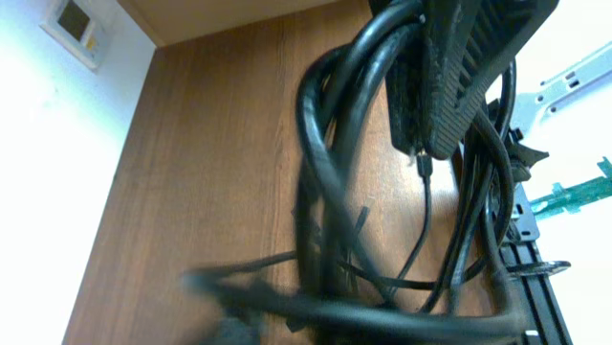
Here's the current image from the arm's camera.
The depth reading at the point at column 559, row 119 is 12.6 inches.
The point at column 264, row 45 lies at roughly 31.7 inches from the camera.
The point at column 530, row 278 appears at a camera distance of 16.1 inches.
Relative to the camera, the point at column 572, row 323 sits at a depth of 15.2 inches.
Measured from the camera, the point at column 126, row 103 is 31.5 inches away.
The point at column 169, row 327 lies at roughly 20.7 inches from the camera.
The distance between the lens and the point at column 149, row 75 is 34.7 inches.
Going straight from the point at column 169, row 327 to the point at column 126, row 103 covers 22.4 inches.
